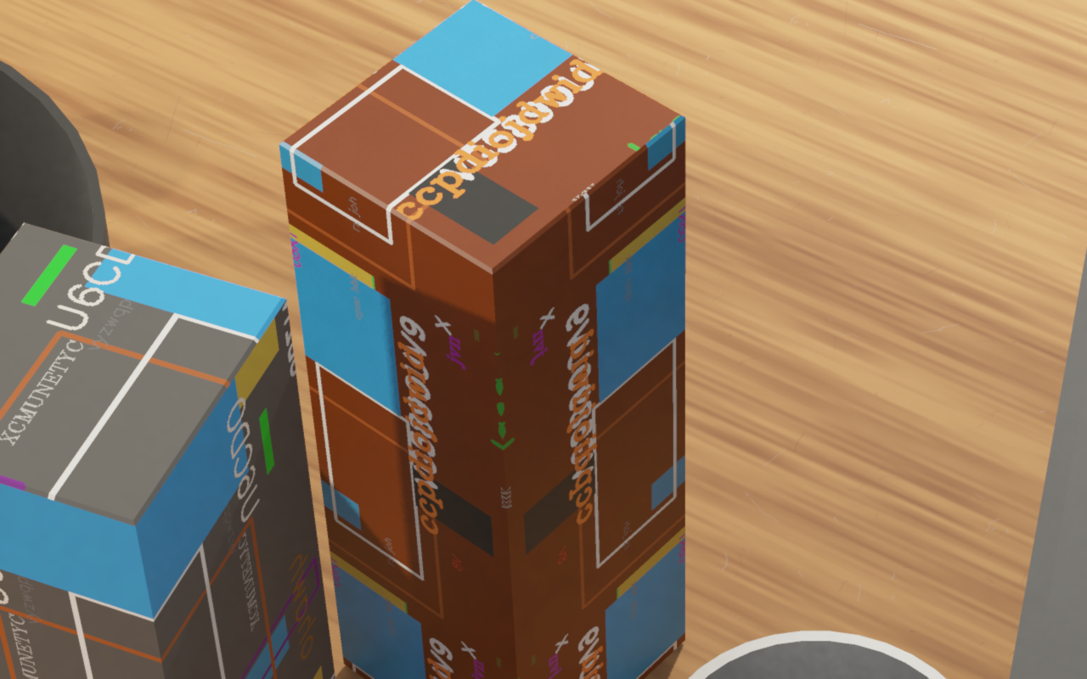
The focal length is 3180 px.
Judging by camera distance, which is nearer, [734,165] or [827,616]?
[827,616]

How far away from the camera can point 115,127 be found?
3.433 ft

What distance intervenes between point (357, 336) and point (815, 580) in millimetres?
193

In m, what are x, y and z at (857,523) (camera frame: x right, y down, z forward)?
(0.091, 0.053, 0.919)

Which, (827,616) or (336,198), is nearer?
(336,198)

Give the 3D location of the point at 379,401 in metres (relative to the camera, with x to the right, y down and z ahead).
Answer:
(-0.041, 0.015, 0.785)

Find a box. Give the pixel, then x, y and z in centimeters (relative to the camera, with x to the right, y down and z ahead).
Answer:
(496, 359), at (-1.1, 0.5, 73.4)

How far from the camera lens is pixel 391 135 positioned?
0.745m

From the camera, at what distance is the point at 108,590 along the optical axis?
0.682 metres

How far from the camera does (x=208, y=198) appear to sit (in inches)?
40.23

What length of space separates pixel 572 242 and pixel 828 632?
0.121 metres

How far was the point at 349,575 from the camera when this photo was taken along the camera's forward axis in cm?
85.4

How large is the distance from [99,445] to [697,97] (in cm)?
41.3

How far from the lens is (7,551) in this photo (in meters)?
0.687

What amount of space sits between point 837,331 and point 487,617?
20.5 cm

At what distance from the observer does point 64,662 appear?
27.95 inches

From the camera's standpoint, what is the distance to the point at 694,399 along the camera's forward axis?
37.59 inches

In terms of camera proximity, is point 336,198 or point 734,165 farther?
point 734,165
